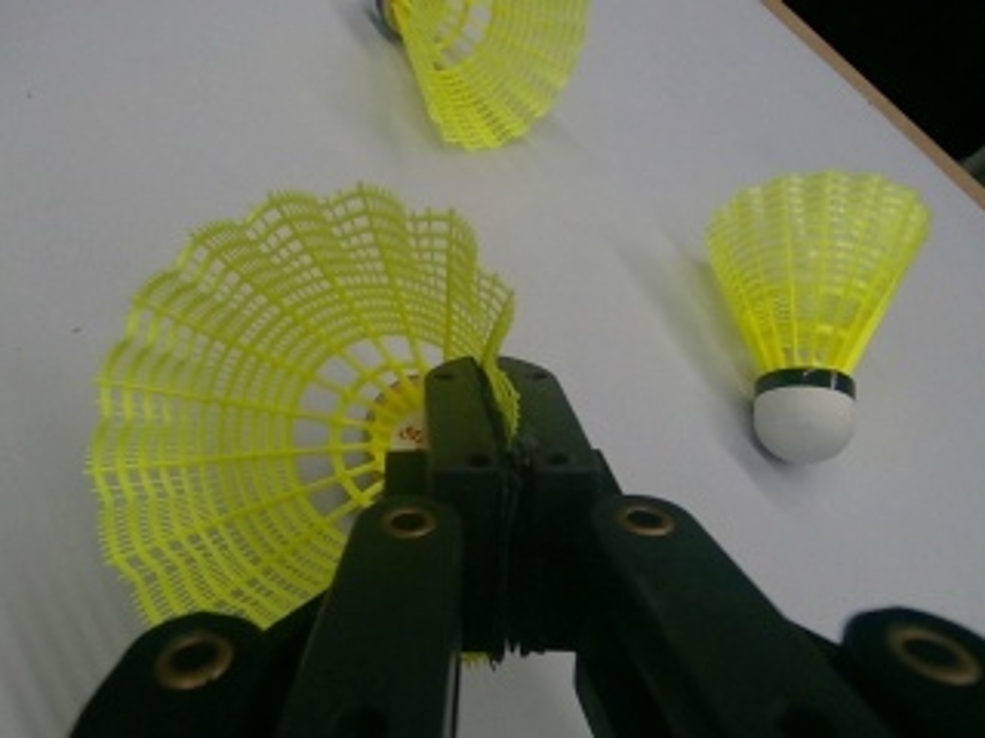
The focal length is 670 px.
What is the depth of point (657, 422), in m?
0.194
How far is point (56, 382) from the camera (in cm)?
13.9
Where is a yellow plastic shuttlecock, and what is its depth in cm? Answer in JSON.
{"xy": [820, 235], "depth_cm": 19.5}
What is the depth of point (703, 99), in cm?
31.4
